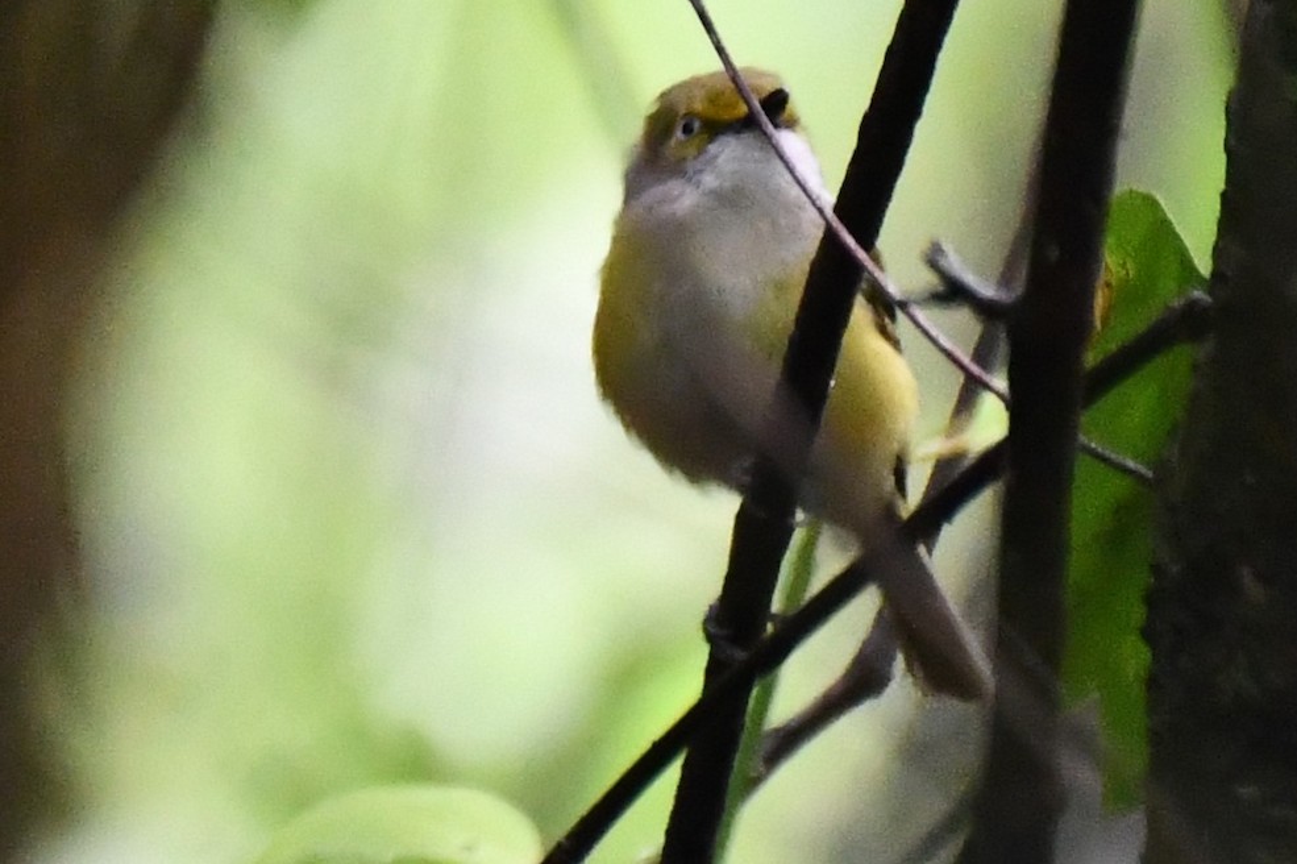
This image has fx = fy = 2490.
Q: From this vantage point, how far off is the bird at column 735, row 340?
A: 41.6 cm.
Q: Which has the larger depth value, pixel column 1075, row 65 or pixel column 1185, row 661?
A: Pixel column 1185, row 661.
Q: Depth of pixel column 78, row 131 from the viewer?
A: 39.8 cm.
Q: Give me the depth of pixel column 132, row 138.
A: 40.5 cm.
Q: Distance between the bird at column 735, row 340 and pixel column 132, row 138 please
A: 10.4 cm.
